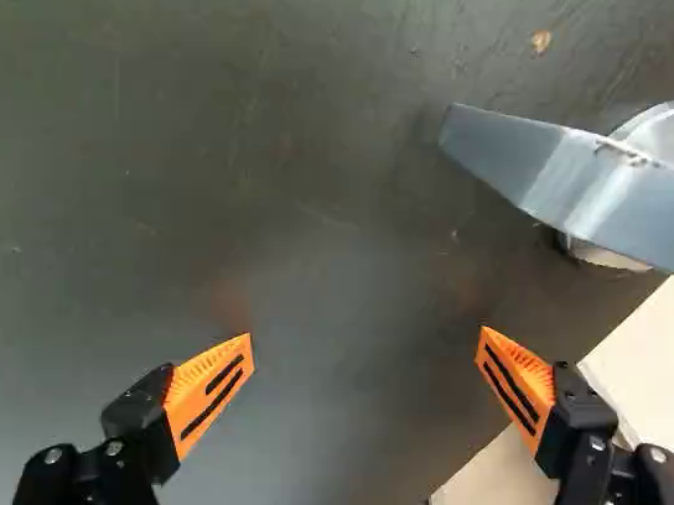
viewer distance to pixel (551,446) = 103 millimetres
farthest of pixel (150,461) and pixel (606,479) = Pixel (150,461)
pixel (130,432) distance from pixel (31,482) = 29 millimetres
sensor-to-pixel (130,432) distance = 103 millimetres
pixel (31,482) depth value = 92 millimetres
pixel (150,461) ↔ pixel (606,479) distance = 152 millimetres
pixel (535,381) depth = 120 millimetres
